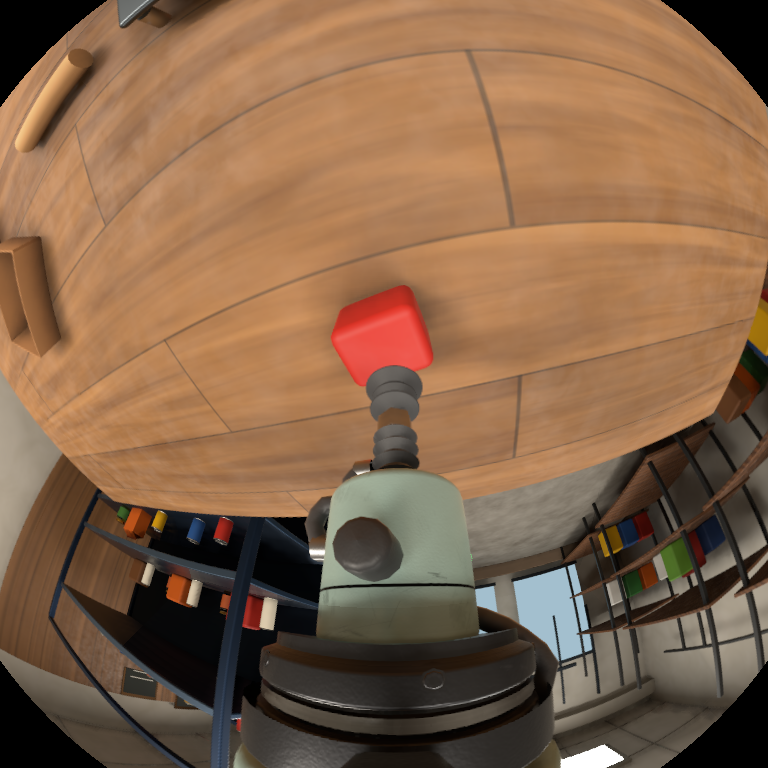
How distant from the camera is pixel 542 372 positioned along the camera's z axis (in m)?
0.25

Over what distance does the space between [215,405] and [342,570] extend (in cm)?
29.8

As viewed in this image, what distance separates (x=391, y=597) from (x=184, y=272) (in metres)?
0.26

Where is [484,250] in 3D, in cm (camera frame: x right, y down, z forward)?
(7.3, -9.7, 18.3)

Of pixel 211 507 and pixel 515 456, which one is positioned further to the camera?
pixel 211 507

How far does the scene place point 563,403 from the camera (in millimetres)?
277

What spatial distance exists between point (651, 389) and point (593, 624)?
482.0 centimetres

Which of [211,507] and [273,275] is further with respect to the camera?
[211,507]

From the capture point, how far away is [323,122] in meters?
0.13

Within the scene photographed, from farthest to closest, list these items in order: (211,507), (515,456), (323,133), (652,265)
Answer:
1. (211,507)
2. (515,456)
3. (652,265)
4. (323,133)

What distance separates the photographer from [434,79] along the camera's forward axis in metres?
0.10

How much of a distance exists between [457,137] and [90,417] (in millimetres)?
660

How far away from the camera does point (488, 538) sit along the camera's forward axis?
105.35 inches

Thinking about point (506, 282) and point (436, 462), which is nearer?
point (506, 282)

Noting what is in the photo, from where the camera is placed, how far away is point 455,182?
15.4cm

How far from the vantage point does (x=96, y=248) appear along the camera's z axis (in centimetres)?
15.8

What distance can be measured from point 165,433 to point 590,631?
173.05 inches

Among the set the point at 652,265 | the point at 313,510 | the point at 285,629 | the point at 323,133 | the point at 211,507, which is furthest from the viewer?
the point at 285,629

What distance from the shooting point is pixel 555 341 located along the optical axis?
9.01 inches

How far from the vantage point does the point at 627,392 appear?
0.874ft

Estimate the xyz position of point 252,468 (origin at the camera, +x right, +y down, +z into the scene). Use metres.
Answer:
(-0.187, 0.120, 0.364)

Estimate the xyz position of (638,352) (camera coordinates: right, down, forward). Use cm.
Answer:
(28.6, -3.5, 22.9)

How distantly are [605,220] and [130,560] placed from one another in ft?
12.84
